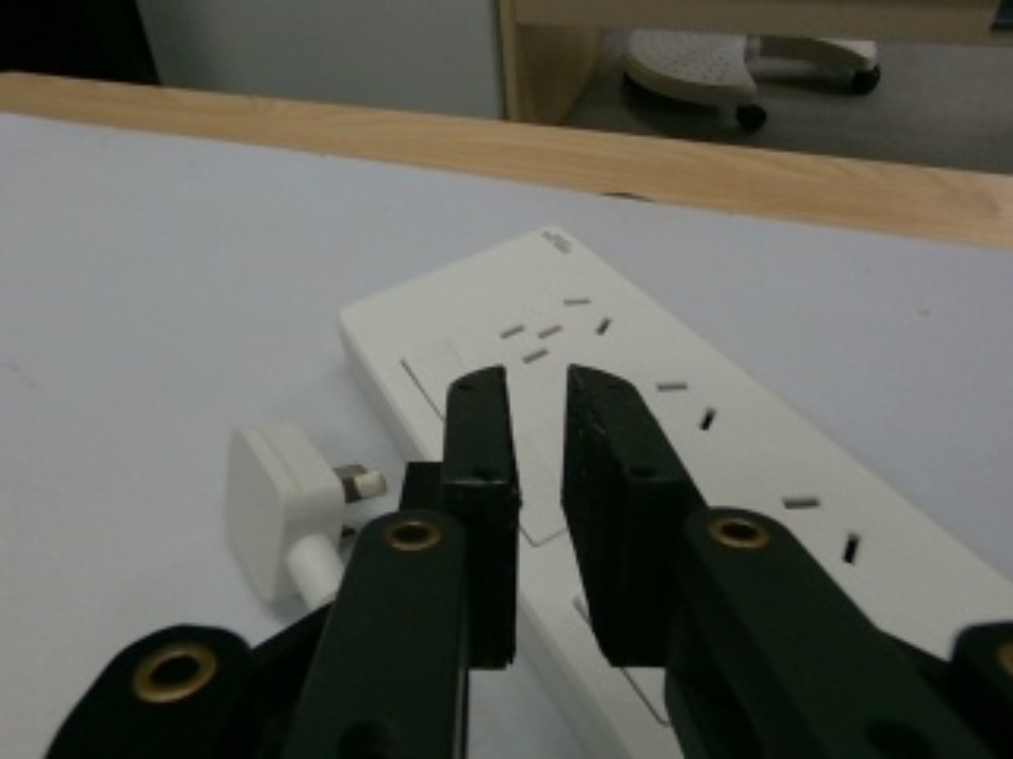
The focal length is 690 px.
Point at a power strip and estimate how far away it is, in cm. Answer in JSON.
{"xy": [530, 308], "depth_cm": 21.1}
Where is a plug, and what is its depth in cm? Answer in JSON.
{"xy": [289, 494], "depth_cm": 15.4}
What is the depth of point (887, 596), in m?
0.137
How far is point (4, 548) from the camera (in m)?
0.196
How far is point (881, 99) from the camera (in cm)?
167.3
